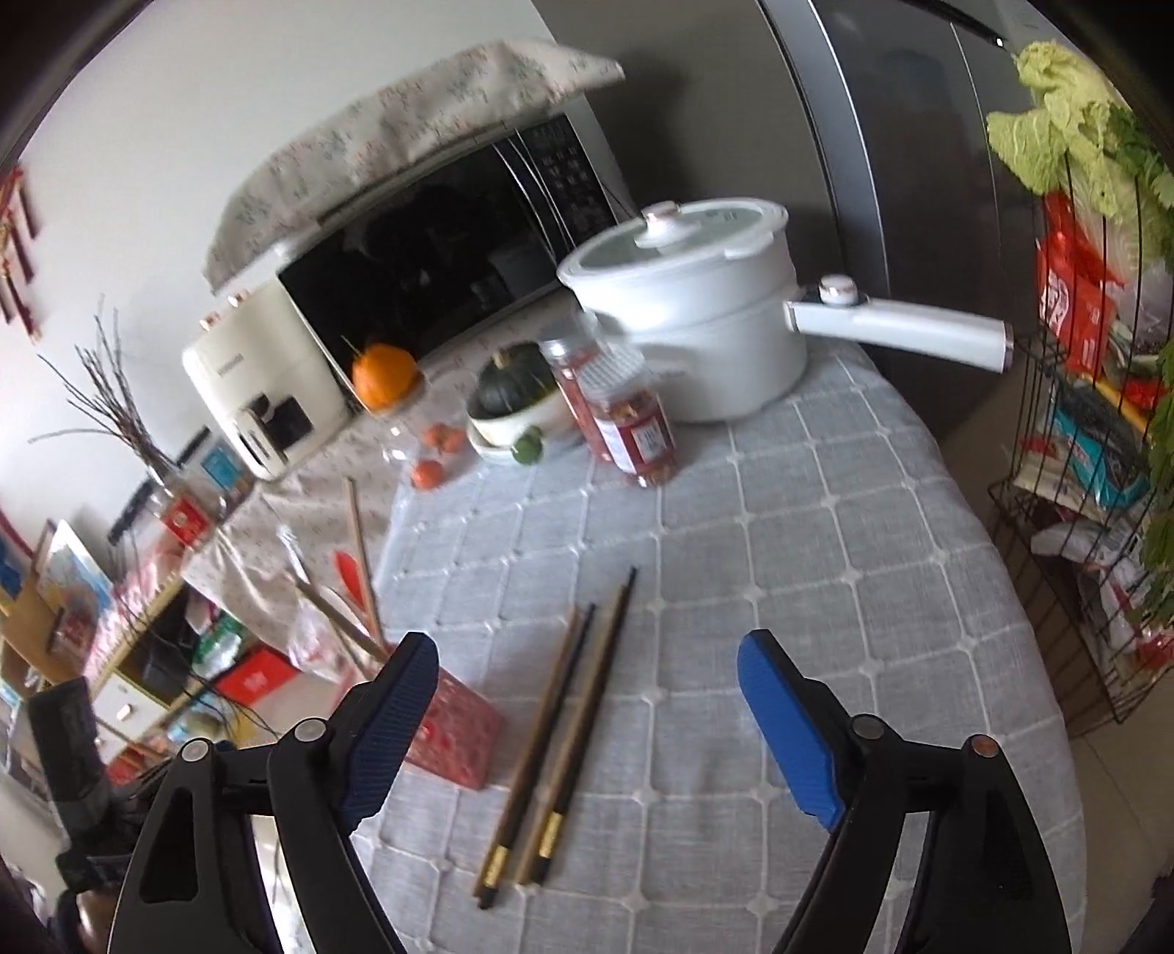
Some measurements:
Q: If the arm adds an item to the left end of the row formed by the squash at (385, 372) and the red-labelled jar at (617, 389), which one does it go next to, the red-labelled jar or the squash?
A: The squash
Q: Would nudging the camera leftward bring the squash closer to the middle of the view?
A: Yes
